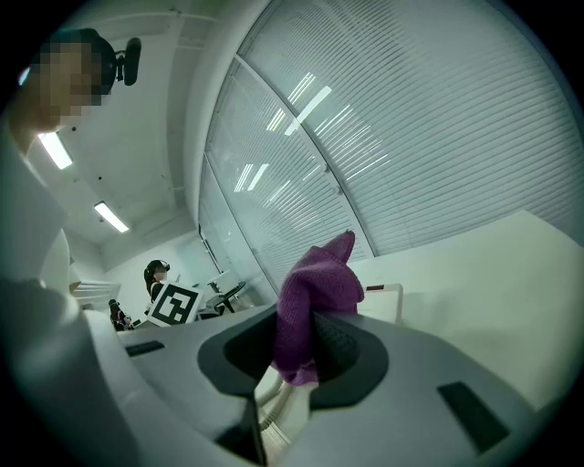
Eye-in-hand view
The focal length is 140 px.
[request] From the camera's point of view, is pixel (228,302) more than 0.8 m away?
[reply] Yes
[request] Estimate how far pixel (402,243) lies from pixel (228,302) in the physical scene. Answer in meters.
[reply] 2.19
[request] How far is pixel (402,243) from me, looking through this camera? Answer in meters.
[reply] 0.46
